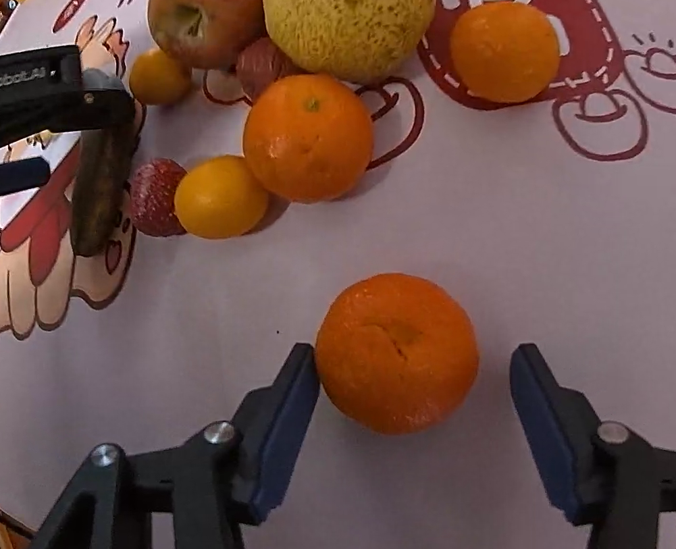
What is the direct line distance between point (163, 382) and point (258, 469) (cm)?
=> 10.9
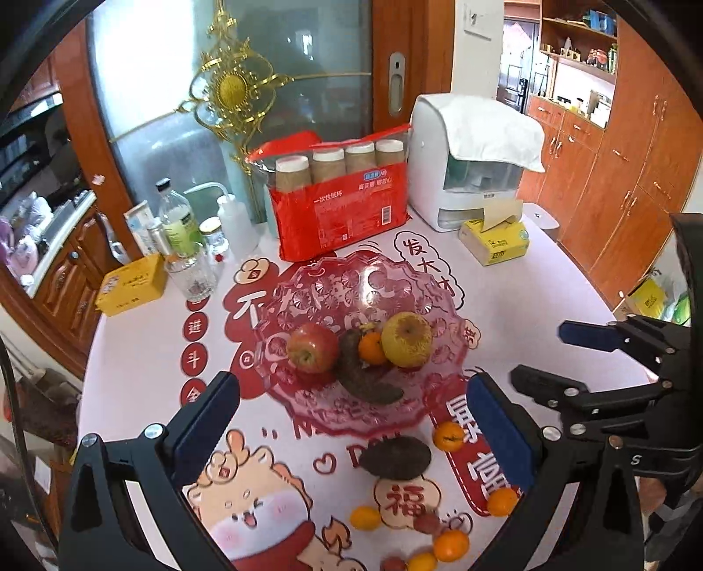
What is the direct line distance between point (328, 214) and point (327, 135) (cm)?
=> 22.8
